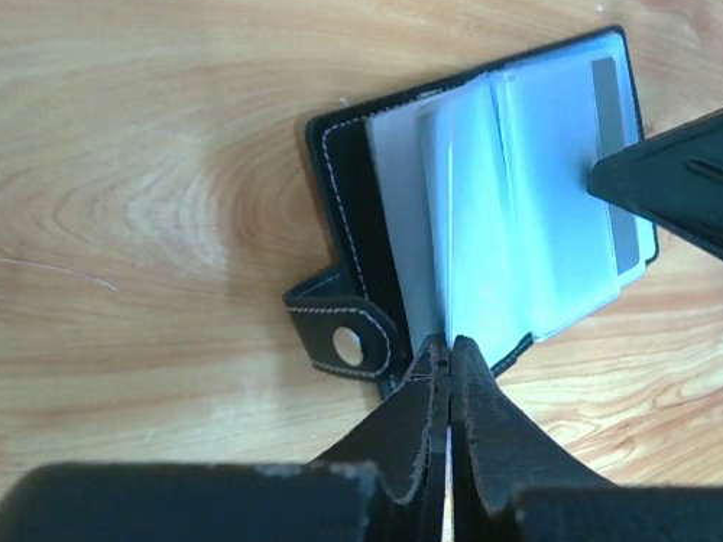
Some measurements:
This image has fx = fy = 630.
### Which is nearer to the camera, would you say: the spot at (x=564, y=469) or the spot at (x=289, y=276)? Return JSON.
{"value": "spot at (x=564, y=469)"}

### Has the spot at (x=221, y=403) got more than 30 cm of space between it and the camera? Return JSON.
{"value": false}

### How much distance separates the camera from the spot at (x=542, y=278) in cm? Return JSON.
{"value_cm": 21.8}

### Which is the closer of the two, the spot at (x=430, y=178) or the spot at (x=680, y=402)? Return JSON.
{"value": "spot at (x=430, y=178)"}

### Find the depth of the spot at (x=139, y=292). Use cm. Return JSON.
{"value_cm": 15.8}

